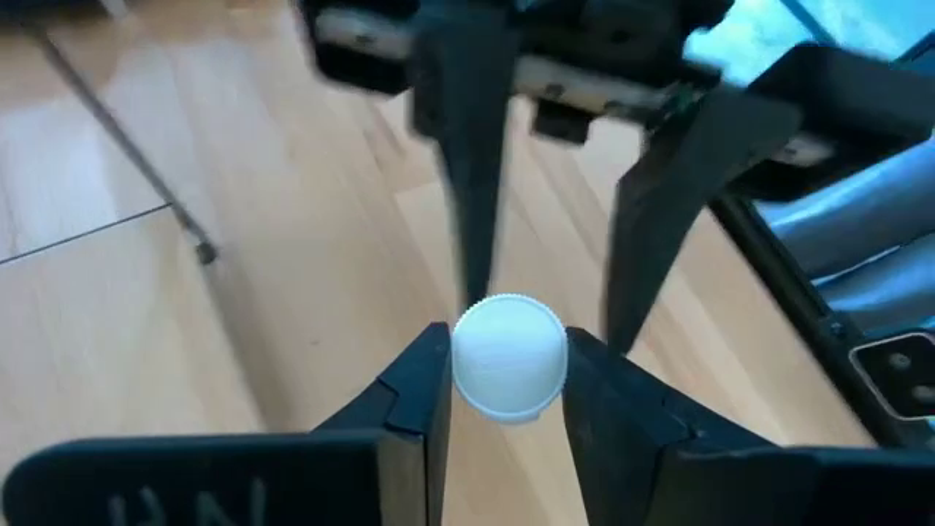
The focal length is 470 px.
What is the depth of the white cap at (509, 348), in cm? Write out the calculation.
True size ≈ 2.8 cm
Opposite edges: (509, 294), (509, 422)
Size in pixels = 422 - 294 = 128 px
Distance = focal length × true size / size in pixels = 470 × 2.8 / 128 = 10.3 cm
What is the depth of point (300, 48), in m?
0.33
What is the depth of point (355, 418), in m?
0.06
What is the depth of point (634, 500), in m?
0.07
